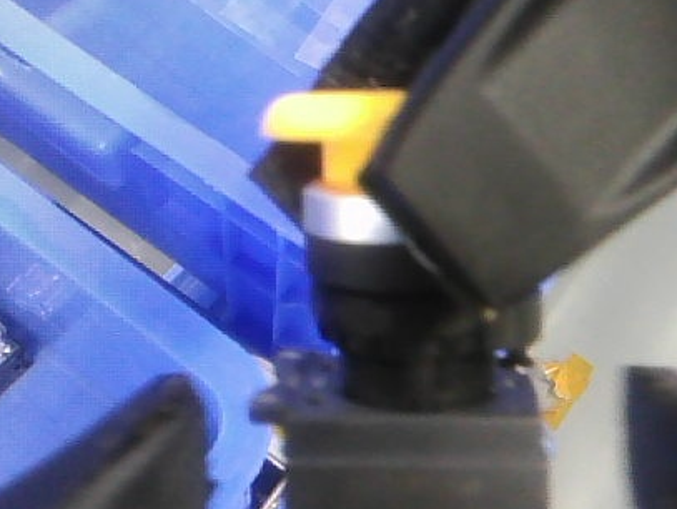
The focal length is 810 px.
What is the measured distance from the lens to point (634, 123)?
0.082 metres

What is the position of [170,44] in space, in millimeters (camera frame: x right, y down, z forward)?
(-99, -125, 496)

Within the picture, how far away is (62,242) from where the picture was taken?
264 mm

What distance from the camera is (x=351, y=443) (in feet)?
0.319

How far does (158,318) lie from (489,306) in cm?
18.3

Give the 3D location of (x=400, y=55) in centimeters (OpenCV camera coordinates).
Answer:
(0.9, -2.8, 11.3)

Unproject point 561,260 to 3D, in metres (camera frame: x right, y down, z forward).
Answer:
(0.024, 0.001, 0.085)

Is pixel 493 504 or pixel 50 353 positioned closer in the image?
pixel 493 504

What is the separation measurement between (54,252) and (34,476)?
0.186 m

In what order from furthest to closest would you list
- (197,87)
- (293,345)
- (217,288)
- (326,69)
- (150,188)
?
(197,87) → (217,288) → (293,345) → (150,188) → (326,69)

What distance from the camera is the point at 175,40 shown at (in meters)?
0.498

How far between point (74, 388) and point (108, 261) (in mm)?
160

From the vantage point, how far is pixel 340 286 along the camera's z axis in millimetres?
98

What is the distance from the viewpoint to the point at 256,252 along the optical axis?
12.29 inches

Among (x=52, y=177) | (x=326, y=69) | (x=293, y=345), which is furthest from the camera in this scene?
(x=52, y=177)

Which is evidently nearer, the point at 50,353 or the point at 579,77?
the point at 579,77

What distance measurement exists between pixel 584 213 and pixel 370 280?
1.03 inches

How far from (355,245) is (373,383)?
0.67 inches

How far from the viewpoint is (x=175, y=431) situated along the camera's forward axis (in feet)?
0.328

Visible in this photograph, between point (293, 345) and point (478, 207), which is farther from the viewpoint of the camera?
point (293, 345)

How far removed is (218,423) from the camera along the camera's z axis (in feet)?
0.812

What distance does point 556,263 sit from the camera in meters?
0.085
